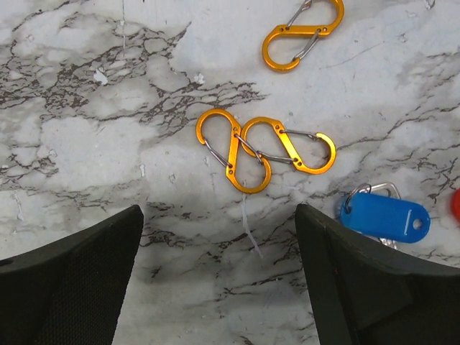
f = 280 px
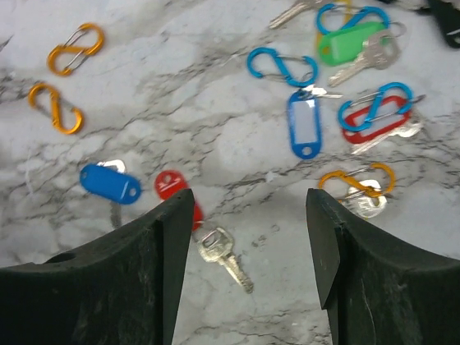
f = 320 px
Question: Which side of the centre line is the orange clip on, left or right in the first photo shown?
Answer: right

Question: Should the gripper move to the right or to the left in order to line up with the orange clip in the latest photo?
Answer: left

